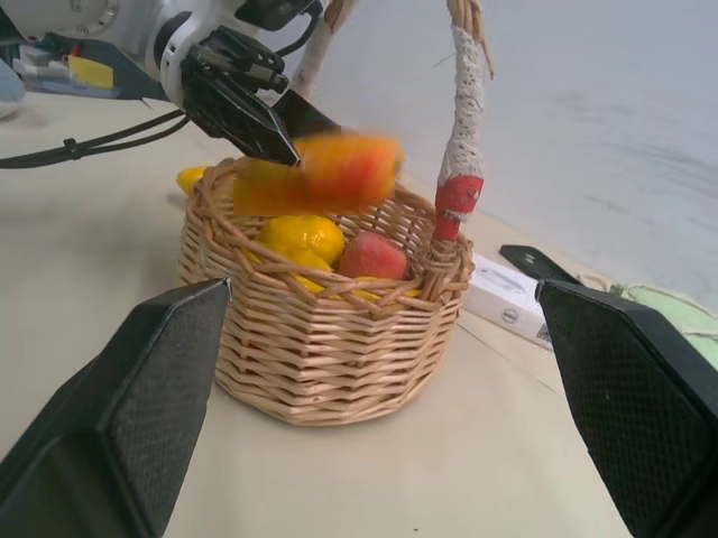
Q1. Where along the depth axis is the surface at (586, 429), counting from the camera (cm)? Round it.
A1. It's about 8 centimeters away.

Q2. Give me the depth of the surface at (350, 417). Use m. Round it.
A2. 0.26 meters, roughly.

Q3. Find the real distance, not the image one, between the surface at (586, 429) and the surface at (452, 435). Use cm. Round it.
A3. Roughly 23 centimeters in a straight line.

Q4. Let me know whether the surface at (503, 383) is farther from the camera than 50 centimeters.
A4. no

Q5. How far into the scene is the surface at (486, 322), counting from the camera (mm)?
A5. It's about 454 millimeters away.

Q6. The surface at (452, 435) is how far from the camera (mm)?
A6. It's 295 millimeters away.

